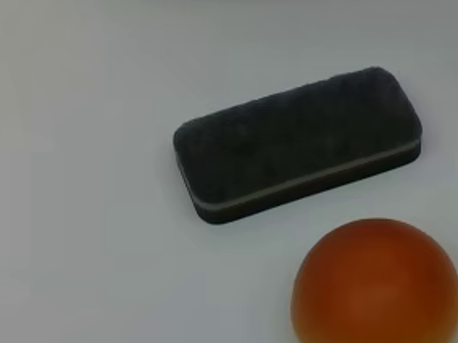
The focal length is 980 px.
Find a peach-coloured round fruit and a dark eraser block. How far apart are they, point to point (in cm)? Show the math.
Peach-coloured round fruit: pixel (376, 297), depth: about 37.1 cm
Dark eraser block: pixel (262, 155), depth: about 44.5 cm
Offset in the image plane: about 7.7 cm
Depth offset = 44.5 - 37.1 = 7.4 cm
Straight-line distance = sqrt(offset in the image plane^2 + depth offset^2) = sqrt(7.7^2 + 7.4^2) = 10.7 cm
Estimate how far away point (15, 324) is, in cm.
41.2
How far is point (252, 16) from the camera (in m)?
0.522
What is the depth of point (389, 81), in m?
0.471
